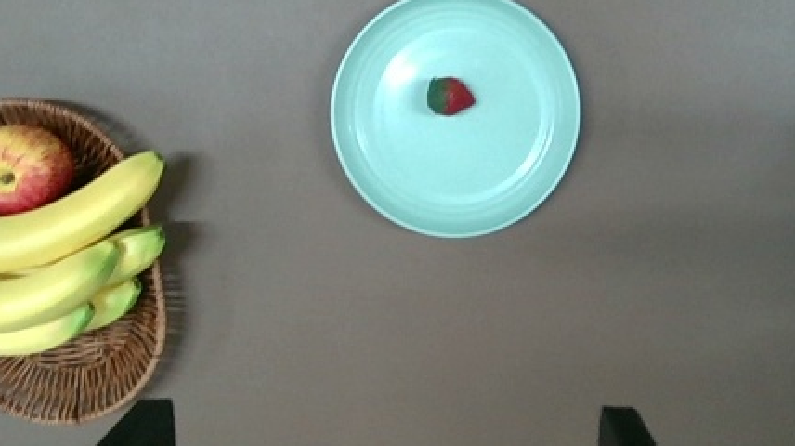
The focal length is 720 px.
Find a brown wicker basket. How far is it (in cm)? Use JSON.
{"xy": [75, 381], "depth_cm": 62.8}
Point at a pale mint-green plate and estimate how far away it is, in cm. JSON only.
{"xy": [461, 175], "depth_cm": 59.7}
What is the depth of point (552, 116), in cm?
58.3
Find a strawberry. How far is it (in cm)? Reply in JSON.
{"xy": [450, 97], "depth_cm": 56.5}
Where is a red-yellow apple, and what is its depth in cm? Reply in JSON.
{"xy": [21, 166], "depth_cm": 54.2}
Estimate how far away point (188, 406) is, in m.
0.643
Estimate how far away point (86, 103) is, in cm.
60.5
